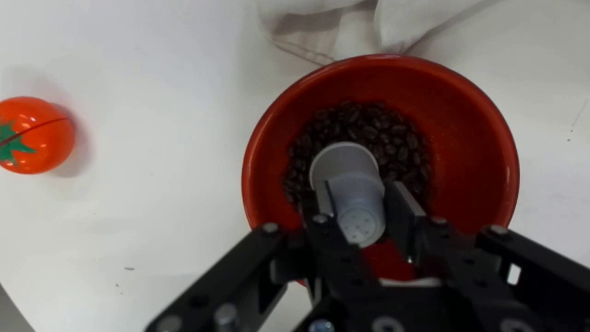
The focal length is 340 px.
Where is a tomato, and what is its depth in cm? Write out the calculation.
Pixel: (37, 135)
Edges: (38, 98), (38, 173)
Span in pixels = 173 - 98 = 75 px
True span ≈ 5.6 cm
Distance = focal length · true span / span in pixels = 340 · 5.6 / 75 = 25.4 cm
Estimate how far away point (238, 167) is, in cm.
27.5
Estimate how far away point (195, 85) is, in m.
0.257
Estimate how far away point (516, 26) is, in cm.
21.9
